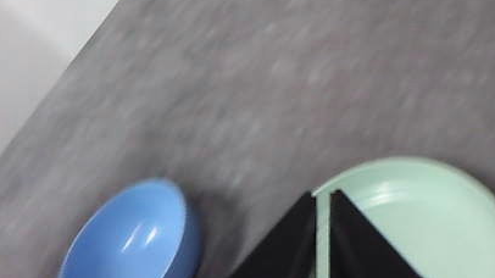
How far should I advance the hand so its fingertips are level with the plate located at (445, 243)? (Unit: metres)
0.214 metres
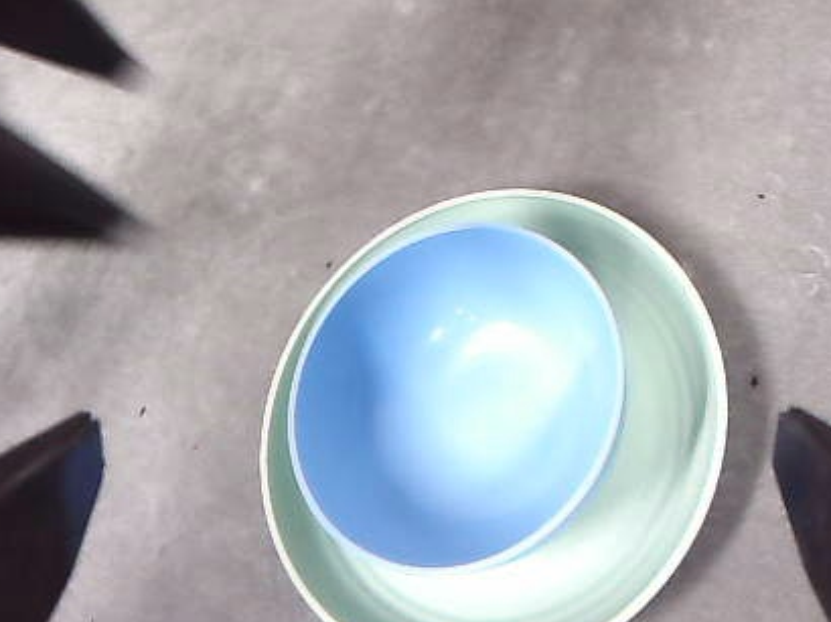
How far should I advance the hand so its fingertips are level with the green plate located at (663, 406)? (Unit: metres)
0.207 metres
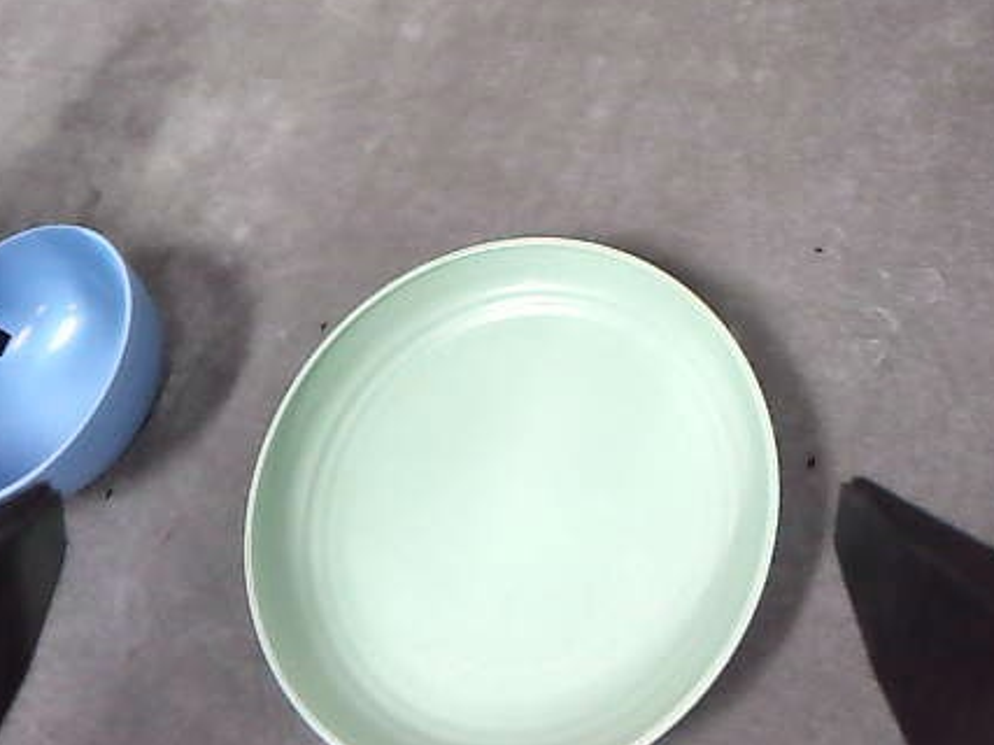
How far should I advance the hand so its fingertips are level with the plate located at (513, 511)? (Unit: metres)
0.221 metres
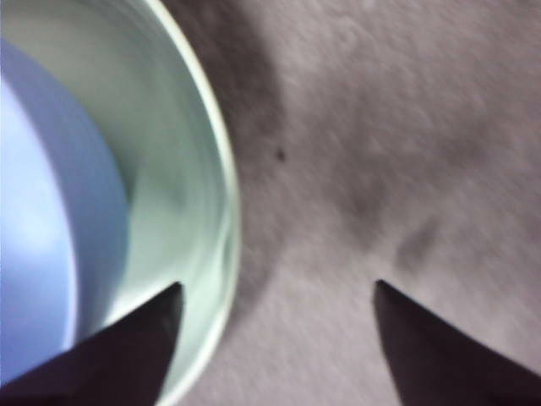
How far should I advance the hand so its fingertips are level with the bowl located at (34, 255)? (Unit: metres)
0.037 metres
